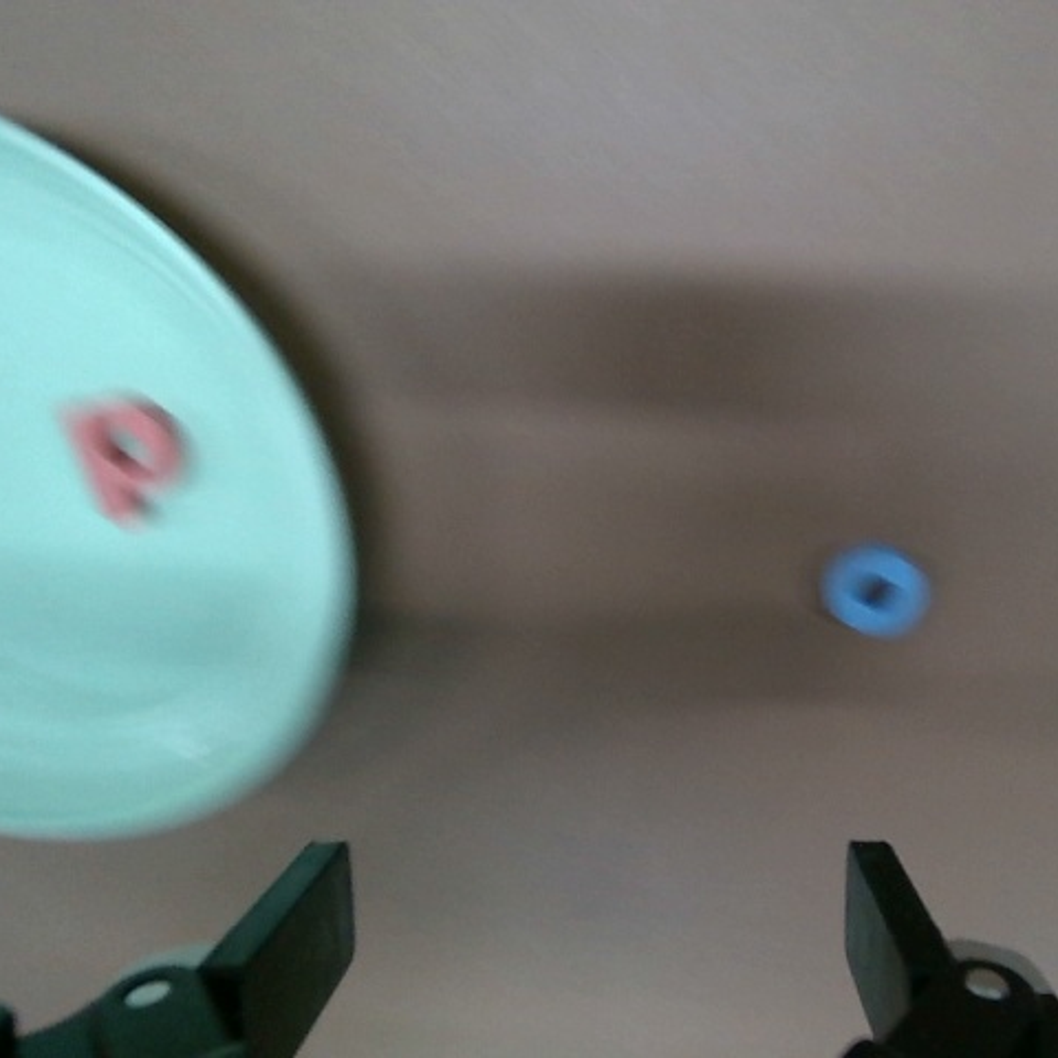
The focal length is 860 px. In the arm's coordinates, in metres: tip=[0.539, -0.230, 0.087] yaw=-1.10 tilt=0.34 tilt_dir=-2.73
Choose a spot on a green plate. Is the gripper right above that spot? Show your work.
Green plate: pixel (142, 662)
Where the gripper would land: (624, 620)
Error right in the image ≈ -0.142 m
Error up in the image ≈ -0.008 m
Image right, in the arm's axes = (cos(yaw), sin(yaw)) = (cos(-1.10), sin(-1.10)) = (0.454, -0.891)
Image up, in the arm's axes = (-sin(yaw), cos(yaw)) = (0.891, 0.454)
Move = error right × image right + error up × image up = -0.142 × (0.454, -0.891) + (-0.008) × (0.891, 0.454) = (-0.072, 0.123) m
New position = tip + move = (0.539, -0.230) + (-0.072, 0.123) = (0.467, -0.107) m
Length of the move = √((-0.072)² + 0.123²) = 0.143 m
Lined up (within 0.02 m)? 0.143 ≥ 0.02, so no
